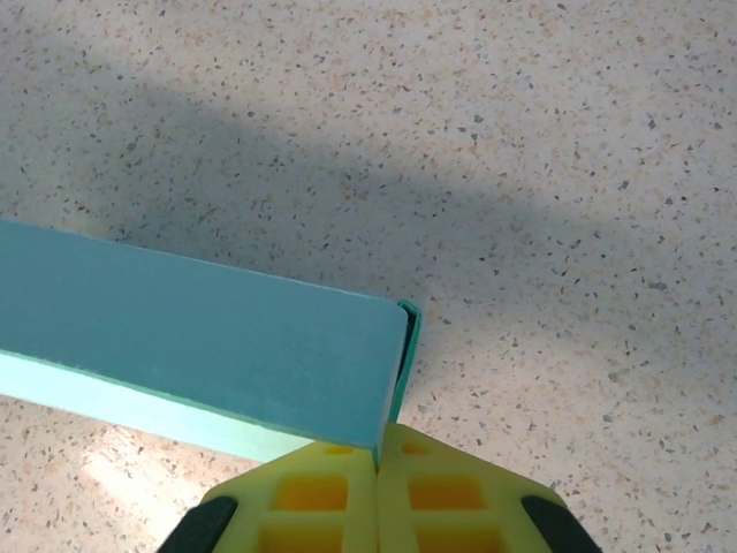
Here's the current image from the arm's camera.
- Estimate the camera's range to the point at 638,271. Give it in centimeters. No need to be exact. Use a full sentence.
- In camera coordinates, the point at 638,271 has a depth of 20 cm.
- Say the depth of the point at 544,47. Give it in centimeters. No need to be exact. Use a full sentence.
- The point at 544,47 appears at a camera distance of 21 cm.
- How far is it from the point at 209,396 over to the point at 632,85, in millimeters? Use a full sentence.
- The actual distance between the point at 209,396 and the point at 632,85 is close to 227 mm.
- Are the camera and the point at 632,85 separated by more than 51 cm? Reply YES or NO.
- NO
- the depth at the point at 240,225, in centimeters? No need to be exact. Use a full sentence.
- Along the camera's viewing axis, the point at 240,225 is 21 cm out.
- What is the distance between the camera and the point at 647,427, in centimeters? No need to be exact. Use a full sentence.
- In this image, the depth of the point at 647,427 is roughly 19 cm.
